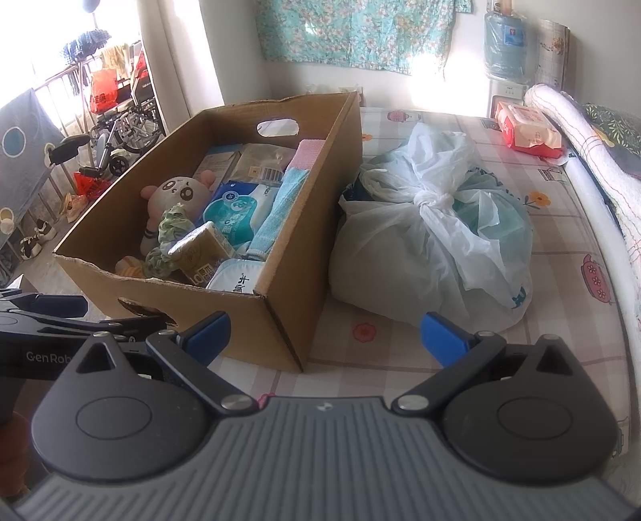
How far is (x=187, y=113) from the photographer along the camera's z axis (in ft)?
5.360

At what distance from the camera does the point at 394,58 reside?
5.307 feet

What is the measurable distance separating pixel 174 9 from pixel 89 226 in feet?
5.514

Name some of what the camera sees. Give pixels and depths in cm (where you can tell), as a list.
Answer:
- red-and-white tissue packet (529, 130): 42.6 cm
- knotted white plastic bag (432, 236): 23.4 cm
- flowered tablecloth (561, 224): 31.7 cm
- rolled white quilt (581, 132)

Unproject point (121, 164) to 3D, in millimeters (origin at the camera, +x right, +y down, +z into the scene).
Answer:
(-1517, -606, 1787)

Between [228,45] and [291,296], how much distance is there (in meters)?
1.844

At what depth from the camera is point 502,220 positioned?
0.737ft

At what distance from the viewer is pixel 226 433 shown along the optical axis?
4.6 centimetres

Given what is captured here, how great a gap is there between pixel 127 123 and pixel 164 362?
2.184 meters

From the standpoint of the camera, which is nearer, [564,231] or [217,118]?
[564,231]

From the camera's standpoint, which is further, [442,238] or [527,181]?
[527,181]

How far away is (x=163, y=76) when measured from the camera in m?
1.393

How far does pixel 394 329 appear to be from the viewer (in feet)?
0.850

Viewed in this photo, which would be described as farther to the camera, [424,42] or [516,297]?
[424,42]

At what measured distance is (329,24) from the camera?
5.064ft

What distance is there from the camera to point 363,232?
0.251 m

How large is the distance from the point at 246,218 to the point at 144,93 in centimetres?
192.7

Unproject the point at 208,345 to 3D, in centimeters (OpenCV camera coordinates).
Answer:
(-4.6, 3.8, 10.5)
